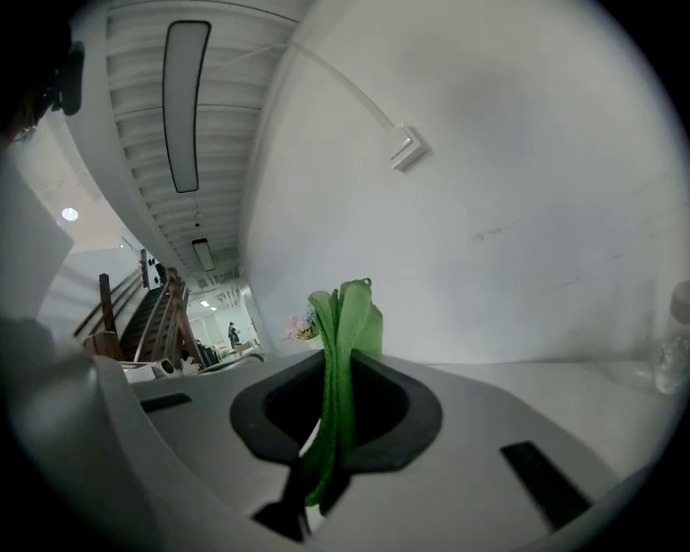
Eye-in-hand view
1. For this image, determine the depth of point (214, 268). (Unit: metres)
2.68
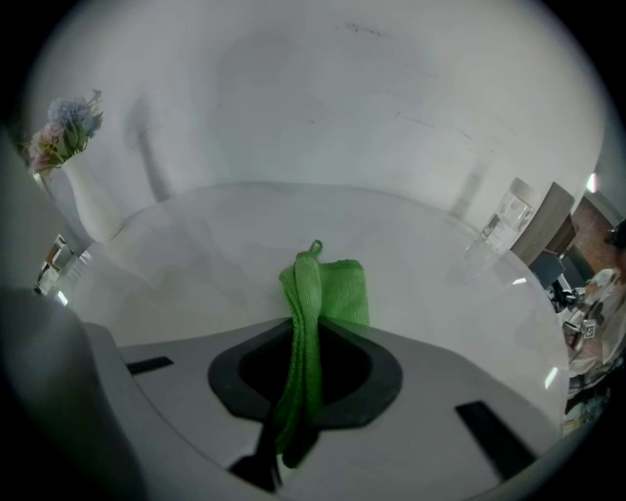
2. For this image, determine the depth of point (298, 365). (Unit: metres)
0.08
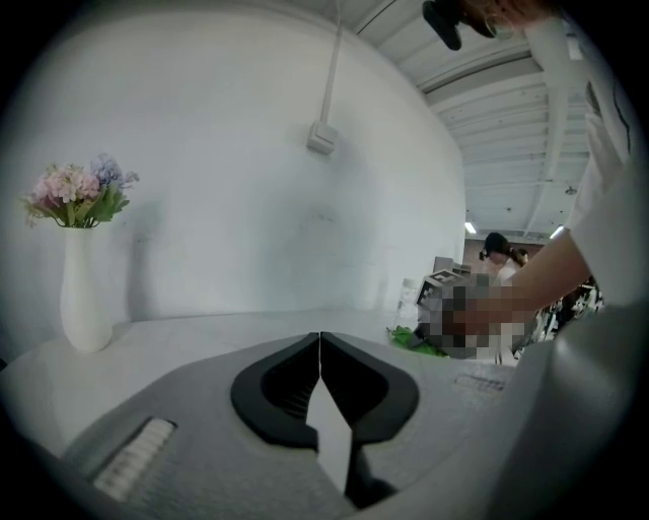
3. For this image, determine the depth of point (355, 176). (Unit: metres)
0.54
